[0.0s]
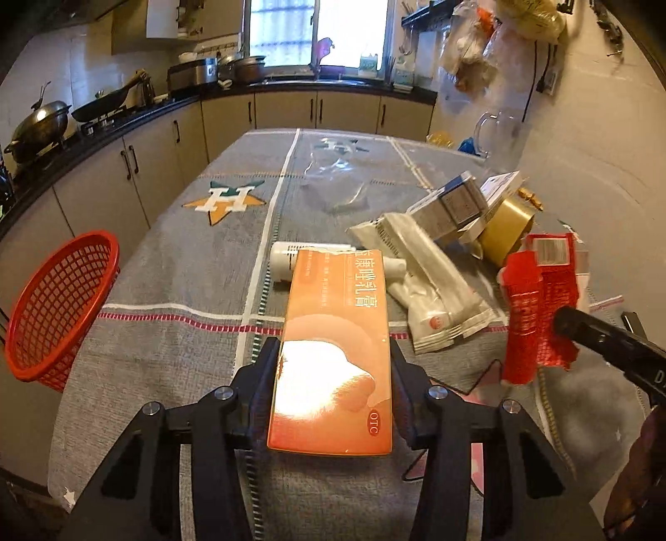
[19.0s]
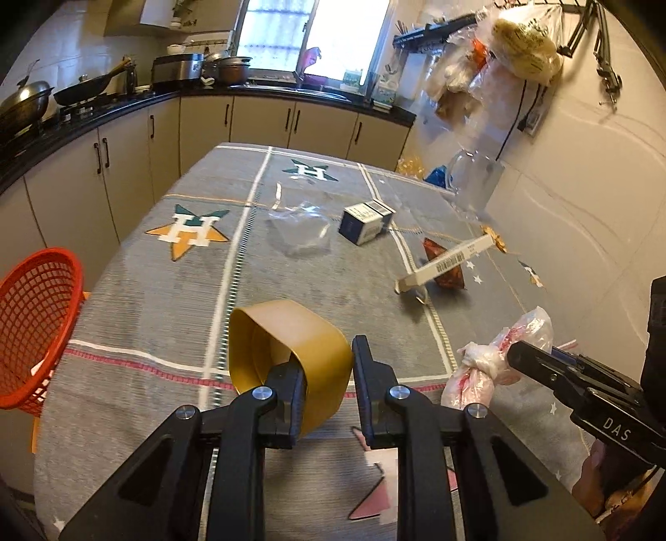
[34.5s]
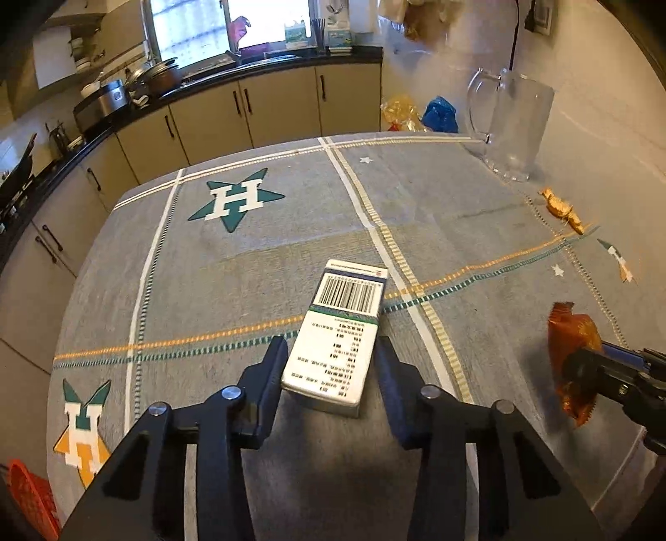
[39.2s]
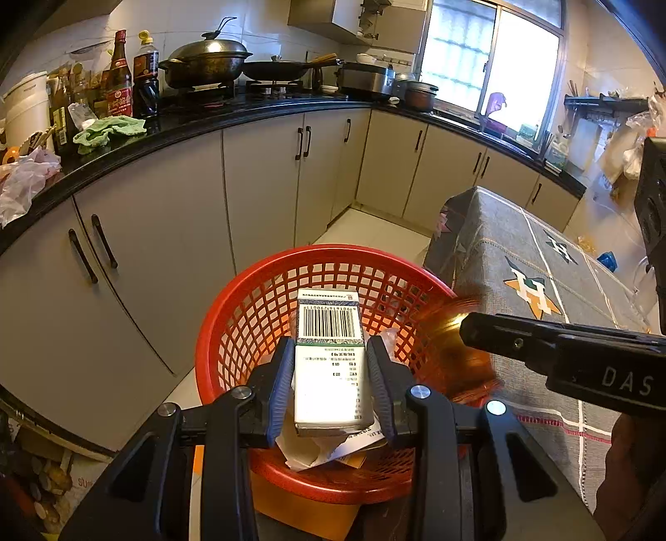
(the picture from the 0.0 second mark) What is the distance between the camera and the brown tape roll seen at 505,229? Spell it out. nineteen centimetres
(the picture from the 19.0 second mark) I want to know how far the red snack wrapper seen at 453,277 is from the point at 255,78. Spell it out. two hundred one centimetres
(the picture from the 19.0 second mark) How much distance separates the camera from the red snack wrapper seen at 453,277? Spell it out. twenty-eight centimetres
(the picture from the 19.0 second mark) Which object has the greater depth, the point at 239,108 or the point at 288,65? the point at 288,65
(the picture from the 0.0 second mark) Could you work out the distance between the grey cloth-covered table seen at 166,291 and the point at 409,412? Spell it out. nineteen centimetres
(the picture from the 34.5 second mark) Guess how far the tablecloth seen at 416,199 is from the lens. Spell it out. twenty-three centimetres
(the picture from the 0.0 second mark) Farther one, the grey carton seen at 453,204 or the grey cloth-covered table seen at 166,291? the grey carton
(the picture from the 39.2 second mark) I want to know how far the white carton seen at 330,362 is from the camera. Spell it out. eleven centimetres
